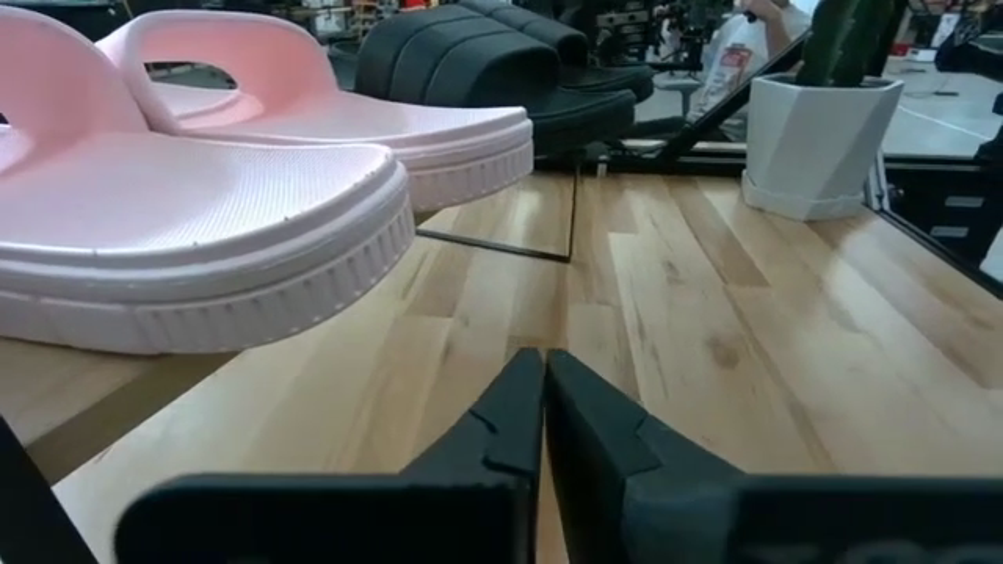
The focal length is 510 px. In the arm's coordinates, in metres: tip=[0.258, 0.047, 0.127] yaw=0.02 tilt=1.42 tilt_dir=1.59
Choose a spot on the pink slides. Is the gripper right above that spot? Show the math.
Pink slides: at (206, 235)
Where the gripper would land: below the image
Gap right in the image ≈ -0.068 m
Gap up in the image ≈ 0.004 m
Image right, in the arm's axes = (cos(yaw), sin(yaw)) = (cos(0.02), sin(0.02)) = (1.000, 0.020)
Image up, in the arm's axes = (-sin(yaw), cos(yaw)) = (-0.020, 1.000)
Move = gap right × image right + gap up × image up = -0.068 × (1.000, 0.020) + 0.004 × (-0.020, 1.000) = (-0.068, 0.003) m
New position = tip + move = (0.258, 0.047) + (-0.068, 0.003) = (0.190, 0.050) m
Length of the move = √((-0.068)² + 0.003²) = 0.068 m
Lined up (within 0.02 m)? 0.068 ≥ 0.02, so no
